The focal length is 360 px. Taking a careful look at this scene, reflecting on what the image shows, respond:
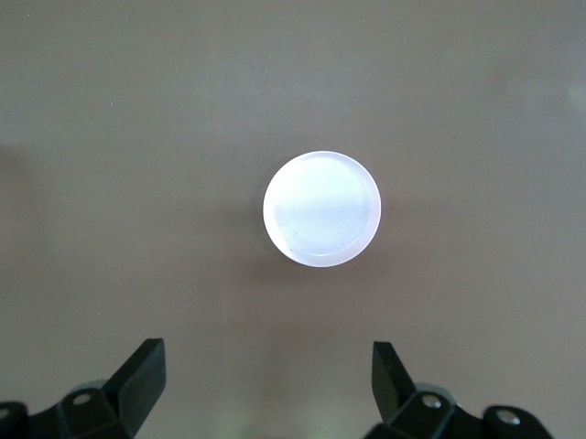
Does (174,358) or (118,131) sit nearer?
(118,131)

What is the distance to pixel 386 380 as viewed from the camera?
125mm

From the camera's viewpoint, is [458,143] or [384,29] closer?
[384,29]

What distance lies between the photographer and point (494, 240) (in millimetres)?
589

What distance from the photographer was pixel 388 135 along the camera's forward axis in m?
0.553

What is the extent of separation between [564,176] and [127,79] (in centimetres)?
70.5

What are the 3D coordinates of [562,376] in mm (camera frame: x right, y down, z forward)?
(487, 283, 640)

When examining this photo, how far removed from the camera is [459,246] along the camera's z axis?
0.590m

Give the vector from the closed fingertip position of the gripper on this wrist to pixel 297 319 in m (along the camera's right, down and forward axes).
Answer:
(0.014, 0.110, 0.447)

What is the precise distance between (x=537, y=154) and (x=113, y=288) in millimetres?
729

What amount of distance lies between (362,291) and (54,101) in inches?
22.49

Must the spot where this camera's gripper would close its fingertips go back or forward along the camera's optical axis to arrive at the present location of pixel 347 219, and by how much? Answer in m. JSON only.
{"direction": "forward", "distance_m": 0.413}

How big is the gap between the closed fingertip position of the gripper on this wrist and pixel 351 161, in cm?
42.3

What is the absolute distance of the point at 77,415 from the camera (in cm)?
9.8

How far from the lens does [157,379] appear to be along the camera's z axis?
0.144 meters

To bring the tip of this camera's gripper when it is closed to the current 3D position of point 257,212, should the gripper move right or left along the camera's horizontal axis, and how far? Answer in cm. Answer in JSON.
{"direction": "left", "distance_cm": 5.0}

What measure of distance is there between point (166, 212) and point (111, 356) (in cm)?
28.1

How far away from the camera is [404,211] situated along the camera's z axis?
0.577 metres

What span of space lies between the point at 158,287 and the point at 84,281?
125 mm

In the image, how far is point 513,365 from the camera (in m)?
0.634

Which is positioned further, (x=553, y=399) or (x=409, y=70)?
(x=553, y=399)

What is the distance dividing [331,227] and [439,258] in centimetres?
19.0

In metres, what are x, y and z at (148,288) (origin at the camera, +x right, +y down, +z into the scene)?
(-0.247, 0.114, 0.595)

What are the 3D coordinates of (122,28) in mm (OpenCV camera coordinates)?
(-255, -284, 517)

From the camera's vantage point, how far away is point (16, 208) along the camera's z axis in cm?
56.5
